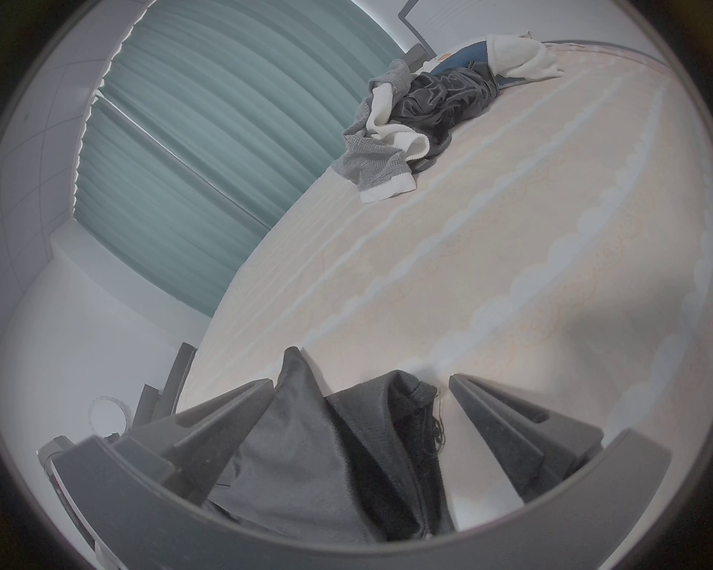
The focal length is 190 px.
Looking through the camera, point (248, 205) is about 56.3 in away.
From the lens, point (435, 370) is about 3.8 in away.
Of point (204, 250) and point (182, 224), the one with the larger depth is point (204, 250).
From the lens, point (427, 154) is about 8.2 in away.
